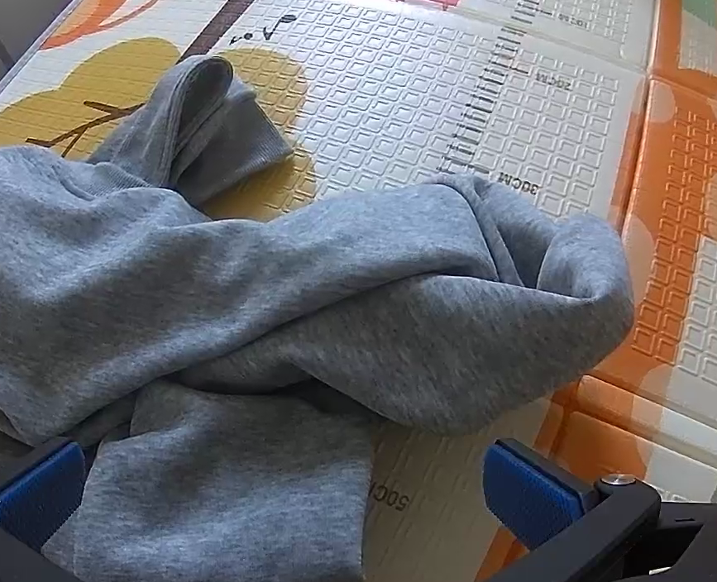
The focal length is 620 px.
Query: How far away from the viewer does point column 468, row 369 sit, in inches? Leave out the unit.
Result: 11.3
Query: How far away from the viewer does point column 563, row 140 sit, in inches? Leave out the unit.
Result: 17.7
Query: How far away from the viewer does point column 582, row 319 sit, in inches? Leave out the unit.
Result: 11.1
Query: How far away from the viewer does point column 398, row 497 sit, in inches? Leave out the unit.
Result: 13.0
